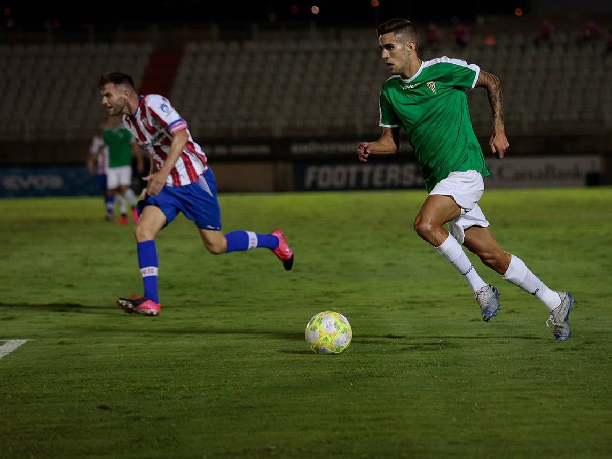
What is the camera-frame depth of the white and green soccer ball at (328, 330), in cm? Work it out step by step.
Edge pixels: (305, 332), (352, 332)
Real span across the line of sight ≈ 30.0 cm
Span in pixels = 352 − 305 = 47 px
Focal length ≈ 1910 px
Distance = focal length × real span ÷ span in pixels = 1910 × 30.0 ÷ 47 = 1219.1 cm
